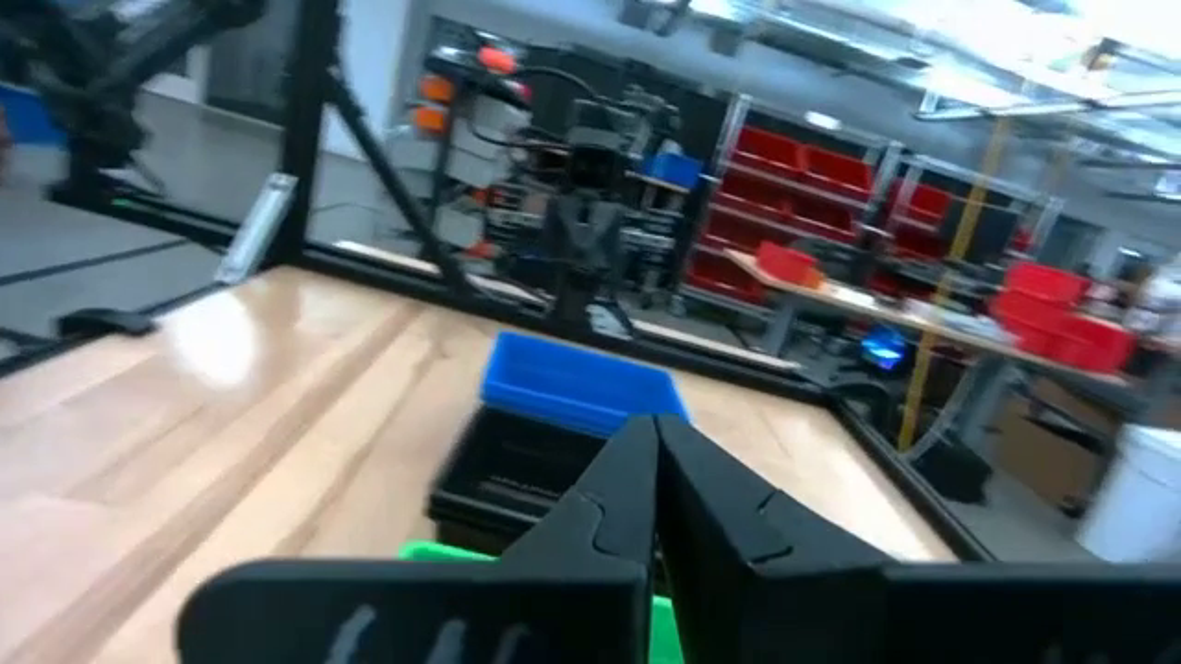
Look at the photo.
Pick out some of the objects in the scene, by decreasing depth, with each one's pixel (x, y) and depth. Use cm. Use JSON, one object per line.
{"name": "red plastic bin", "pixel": [722, 231], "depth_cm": 392.5}
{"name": "red plastic bin", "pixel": [835, 222], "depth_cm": 387.7}
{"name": "storage rack", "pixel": [763, 185], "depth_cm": 384.8}
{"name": "red plastic bin", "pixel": [846, 176], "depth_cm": 382.3}
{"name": "red plastic bin", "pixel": [766, 152], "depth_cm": 380.6}
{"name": "red plastic bin", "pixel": [929, 207], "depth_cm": 380.3}
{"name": "cardboard box", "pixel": [1058, 469], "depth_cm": 274.4}
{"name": "red plastic bin", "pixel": [781, 262], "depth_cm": 250.4}
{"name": "red plastic bin", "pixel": [1010, 308], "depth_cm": 241.9}
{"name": "red plastic bin", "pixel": [1043, 283], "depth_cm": 233.9}
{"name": "red plastic bin", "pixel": [1036, 340], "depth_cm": 232.6}
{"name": "red plastic bin", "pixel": [1087, 343], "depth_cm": 230.7}
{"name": "white trash can", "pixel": [1135, 515], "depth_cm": 224.6}
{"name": "blue plastic bin", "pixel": [565, 386], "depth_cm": 51.5}
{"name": "black plastic bin", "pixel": [506, 471], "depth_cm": 37.9}

